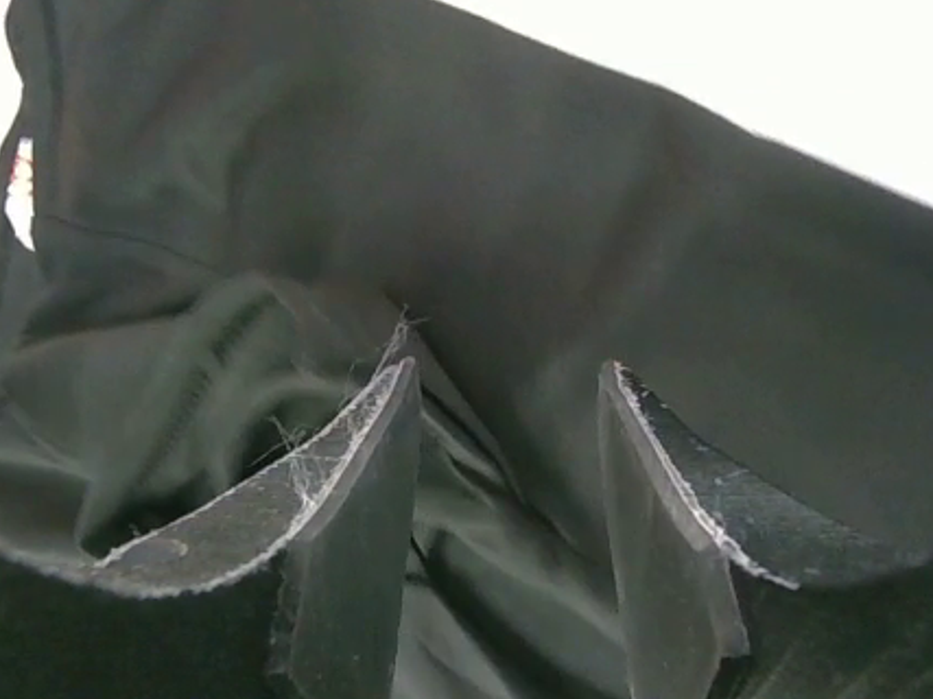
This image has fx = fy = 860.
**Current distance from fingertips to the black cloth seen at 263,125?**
Approx. 107 mm.

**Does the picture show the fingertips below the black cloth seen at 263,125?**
Yes.

